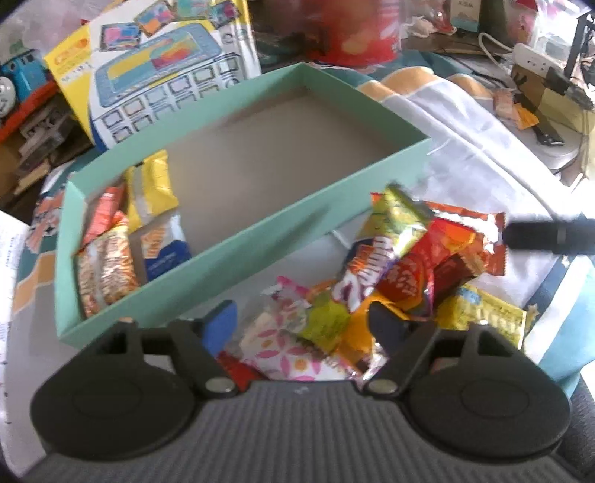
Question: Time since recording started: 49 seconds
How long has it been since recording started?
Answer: 49 seconds

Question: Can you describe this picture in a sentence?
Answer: A robot gripper is over a pile of colorful snack packets beside an open green box that holds a few more packets, on a cloth-covered surface with clutter behind it.

Question: In three-dimensional space, how far apart are the spot at pixel (485,119) and the snack wrappers near (405,268)? Give it in meters.
Answer: 0.338

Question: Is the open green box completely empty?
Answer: No, it isn't.

Question: Measure how far the toy box near (156,71) and the spot at pixel (158,307) are from each other. Give it in meters.
Answer: 0.343

Question: Is the separation between the toy box near (156,71) and the camera under 0.7 m?
Answer: yes

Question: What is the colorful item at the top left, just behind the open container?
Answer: It is a yellow and white box with a picture of a blue toy-like device on it.

